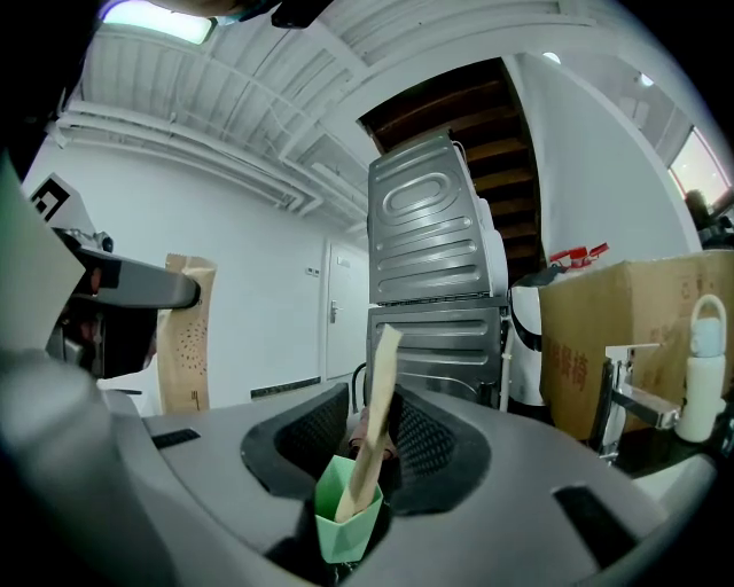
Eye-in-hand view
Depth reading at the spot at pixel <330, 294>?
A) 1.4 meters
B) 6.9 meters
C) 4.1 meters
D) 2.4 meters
D
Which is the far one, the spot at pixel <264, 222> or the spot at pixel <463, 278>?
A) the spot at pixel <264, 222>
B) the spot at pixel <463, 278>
A
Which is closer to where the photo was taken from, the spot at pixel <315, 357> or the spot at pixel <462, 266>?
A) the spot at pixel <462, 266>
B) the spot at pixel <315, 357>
A
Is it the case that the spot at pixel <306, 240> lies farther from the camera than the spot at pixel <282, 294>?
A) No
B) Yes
B
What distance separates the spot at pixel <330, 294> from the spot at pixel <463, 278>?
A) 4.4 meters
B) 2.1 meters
B
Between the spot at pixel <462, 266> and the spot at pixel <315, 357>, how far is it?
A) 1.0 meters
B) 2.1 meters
B
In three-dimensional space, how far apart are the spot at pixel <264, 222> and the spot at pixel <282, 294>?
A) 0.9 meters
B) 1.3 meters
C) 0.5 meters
A
